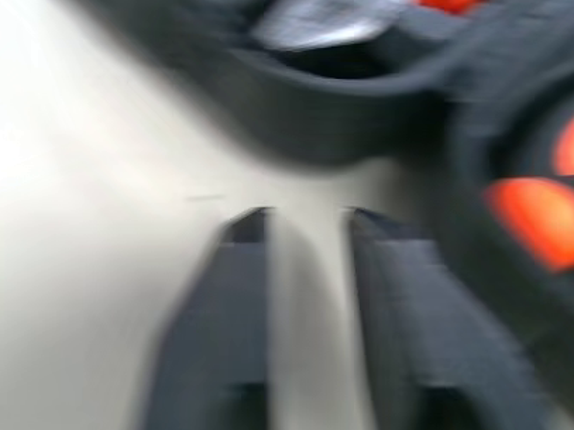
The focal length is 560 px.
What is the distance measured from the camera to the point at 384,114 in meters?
0.114

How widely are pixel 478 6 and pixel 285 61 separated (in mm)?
51

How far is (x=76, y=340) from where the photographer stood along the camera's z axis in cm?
9.3

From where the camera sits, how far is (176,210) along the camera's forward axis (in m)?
0.115

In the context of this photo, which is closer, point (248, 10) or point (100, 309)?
point (100, 309)

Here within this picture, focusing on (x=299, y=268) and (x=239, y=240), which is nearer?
(x=239, y=240)

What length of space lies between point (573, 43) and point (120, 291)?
12.0 centimetres

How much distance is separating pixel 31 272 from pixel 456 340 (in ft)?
0.242

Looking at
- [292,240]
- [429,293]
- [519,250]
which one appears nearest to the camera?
[429,293]

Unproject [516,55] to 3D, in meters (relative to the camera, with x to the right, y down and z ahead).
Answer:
(0.052, -0.036, 0.127)

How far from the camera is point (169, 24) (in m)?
0.127

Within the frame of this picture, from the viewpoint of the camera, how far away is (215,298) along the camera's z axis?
2.77 inches

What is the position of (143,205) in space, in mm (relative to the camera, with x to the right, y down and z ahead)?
(-30, -2, 113)

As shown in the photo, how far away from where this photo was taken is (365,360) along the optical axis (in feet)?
0.269

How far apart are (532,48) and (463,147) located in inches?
1.69

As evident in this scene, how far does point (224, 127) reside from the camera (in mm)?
133

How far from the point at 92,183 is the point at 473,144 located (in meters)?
0.076

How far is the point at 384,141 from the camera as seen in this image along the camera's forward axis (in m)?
0.122

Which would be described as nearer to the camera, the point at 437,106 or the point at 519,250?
the point at 519,250

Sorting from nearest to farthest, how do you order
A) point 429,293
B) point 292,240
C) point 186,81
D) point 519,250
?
point 429,293
point 519,250
point 292,240
point 186,81

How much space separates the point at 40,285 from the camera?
0.098 m

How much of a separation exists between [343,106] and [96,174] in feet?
0.174

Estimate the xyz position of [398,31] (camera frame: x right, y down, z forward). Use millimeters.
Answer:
(26, -43, 131)
